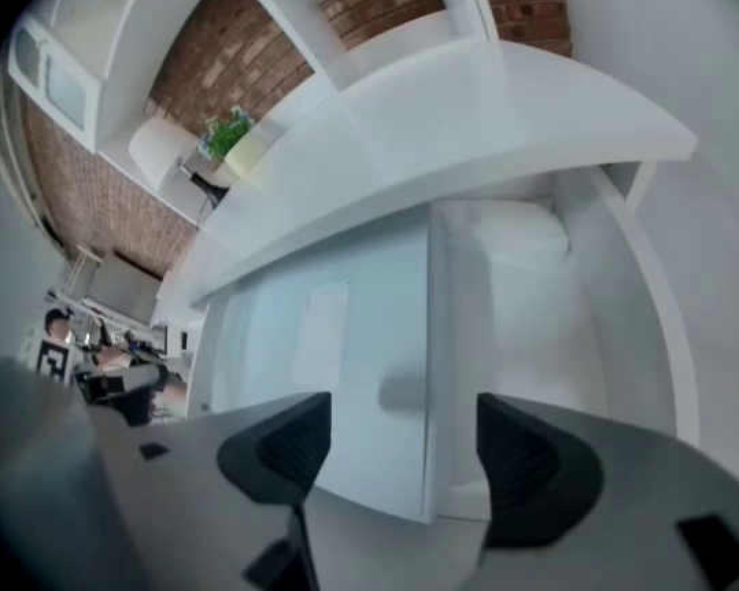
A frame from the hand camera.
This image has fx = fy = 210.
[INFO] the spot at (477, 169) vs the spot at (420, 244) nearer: the spot at (477, 169)
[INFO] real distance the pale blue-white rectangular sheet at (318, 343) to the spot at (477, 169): 0.163 m
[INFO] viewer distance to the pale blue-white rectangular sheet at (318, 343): 0.172 m
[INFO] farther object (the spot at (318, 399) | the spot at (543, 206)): the spot at (543, 206)
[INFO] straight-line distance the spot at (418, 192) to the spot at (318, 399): 0.100 m
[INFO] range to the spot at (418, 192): 0.086 m
